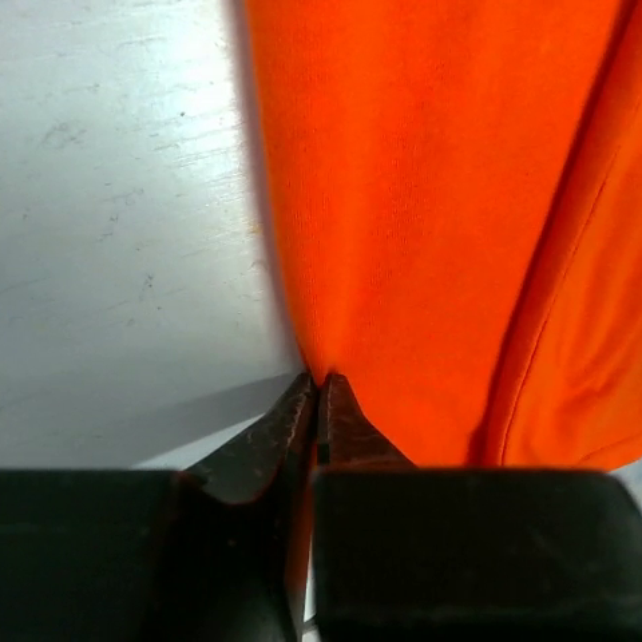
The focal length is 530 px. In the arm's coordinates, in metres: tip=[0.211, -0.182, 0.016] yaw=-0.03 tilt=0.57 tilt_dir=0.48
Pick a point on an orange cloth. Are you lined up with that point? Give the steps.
Orange cloth: pixel (502, 177)
Where the gripper would land: (320, 385)
Offset right in the image: about 0.052 m
Offset up in the image: about 0.053 m
Image right, in the arm's axes = (cos(yaw), sin(yaw)) = (cos(-0.03), sin(-0.03)) = (1.000, -0.030)
Image up, in the arm's axes = (-sin(yaw), cos(yaw)) = (0.030, 1.000)
Move = offset right * image right + offset up * image up = 0.052 * (1.000, -0.030) + 0.053 * (0.030, 1.000) = (0.054, 0.051) m
Target = tip + move = (0.211, -0.182) + (0.054, 0.051) = (0.265, -0.131) m
Length of the move = sqrt(0.054^2 + 0.051^2) = 0.074 m
Lined up (within 0.02 m)? 0.074 >= 0.02, so no
